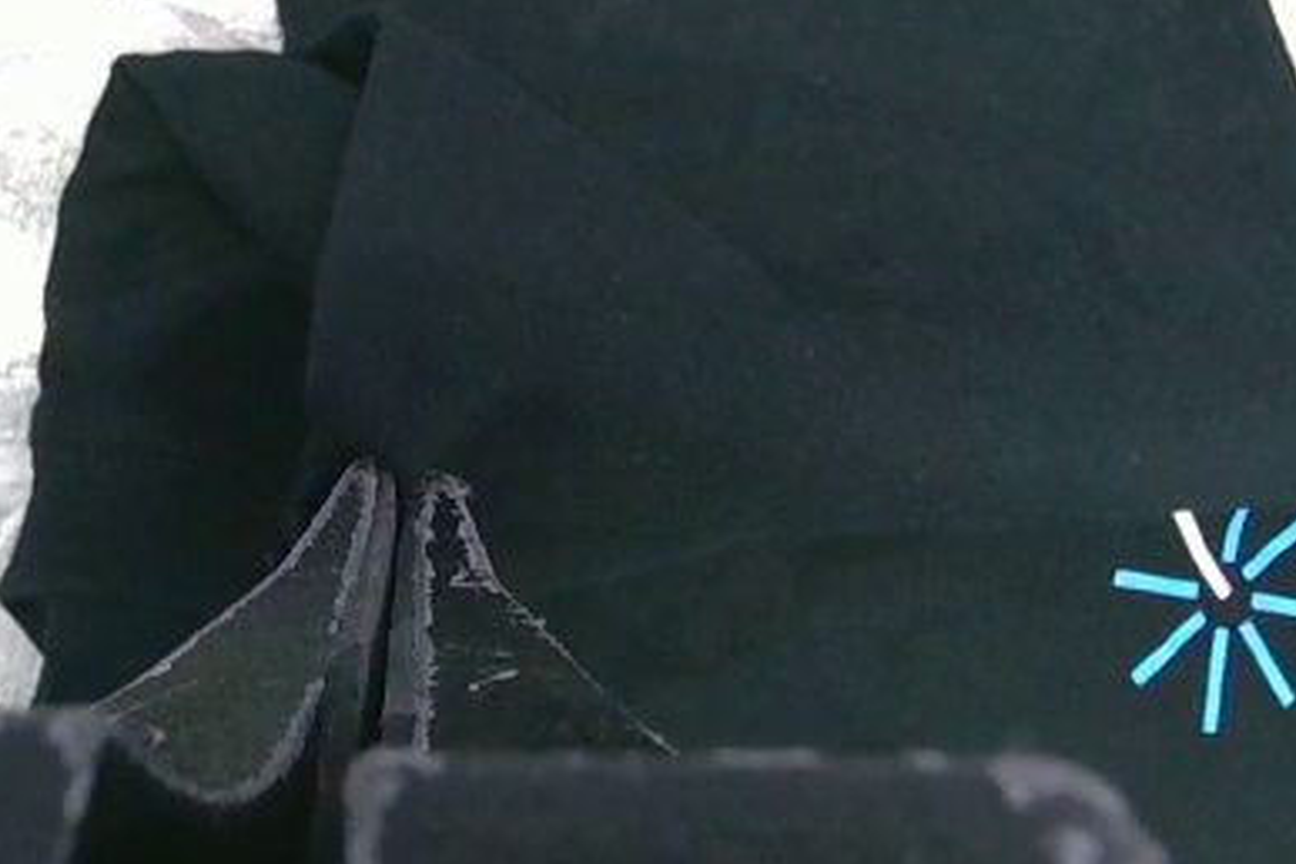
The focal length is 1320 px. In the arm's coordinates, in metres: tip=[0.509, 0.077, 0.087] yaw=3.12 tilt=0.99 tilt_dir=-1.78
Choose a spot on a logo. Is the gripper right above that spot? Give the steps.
Logo: at (1220, 611)
Where the gripper would land: (317, 482)
Gap right in the picture ≈ 0.181 m
Gap up in the picture ≈ -0.025 m
Picture right, in the arm's axes = (cos(yaw), sin(yaw)) = (cos(3.12), sin(3.12)) = (-1.000, 0.022)
Picture up, in the arm's axes = (-sin(yaw), cos(yaw)) = (-0.022, -1.000)
Move = gap right × picture right + gap up × picture up = 0.181 × (-1.000, 0.022) + (-0.025) × (-0.022, -1.000) = (-0.180, 0.029) m
Target = tip + move = (0.509, 0.077) + (-0.180, 0.029) = (0.329, 0.106) m
Distance to move = √((-0.180)² + 0.029²) = 0.182 m
Lined up (within 0.02 m)? 0.182 ≥ 0.02, so no
